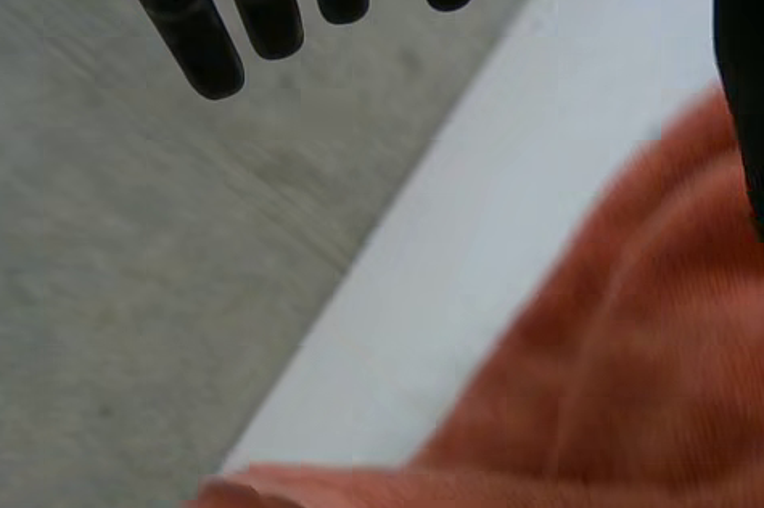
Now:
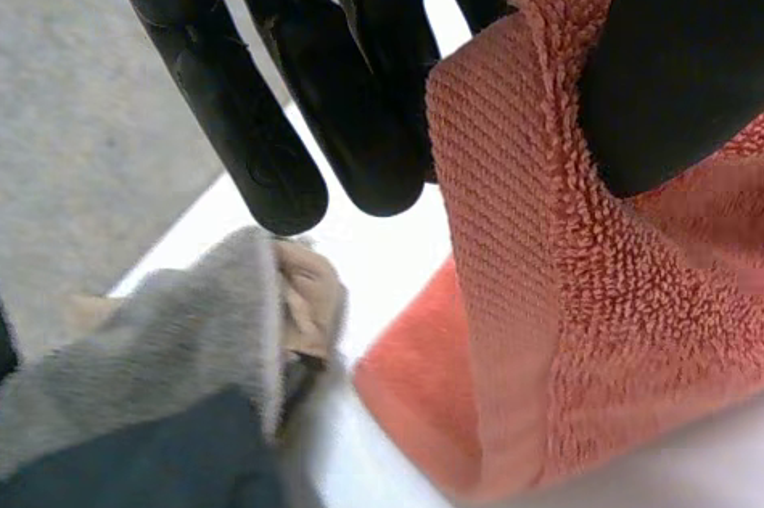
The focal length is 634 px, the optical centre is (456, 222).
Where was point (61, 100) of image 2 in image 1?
[35, 370]
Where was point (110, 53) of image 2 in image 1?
[95, 297]
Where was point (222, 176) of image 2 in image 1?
[254, 420]
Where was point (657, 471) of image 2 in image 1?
out of view
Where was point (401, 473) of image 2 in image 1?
out of view
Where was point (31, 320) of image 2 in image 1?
out of view
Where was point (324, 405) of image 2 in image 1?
out of view
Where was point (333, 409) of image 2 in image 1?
out of view
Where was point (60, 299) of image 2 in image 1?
out of view
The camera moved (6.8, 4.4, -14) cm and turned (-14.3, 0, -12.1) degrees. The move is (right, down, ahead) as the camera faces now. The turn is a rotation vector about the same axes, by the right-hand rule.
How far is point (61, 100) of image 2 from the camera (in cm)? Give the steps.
Match in image 1: (35, 370)
Lens distortion: small
Corrected for the turn = (35, 370) rotated by (14.3, 0, 12.1) degrees = (34, 120)
Disparity in x = 34 - 61 = -27 px
Pixels from centre = 34 - 456 = -422 px
Depth = (focal length × move right - pixels from centre × move ahead) / disparity = (634 × 6.8 - (-422) × (-14)) / (-27) = (4311.2 - 5908) / (-27) = -1596.8 / (-27) = 59.1 cm
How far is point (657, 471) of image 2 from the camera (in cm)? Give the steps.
Match in image 1: out of view, so can't triangulate
Depth ≈ 20.1 cm
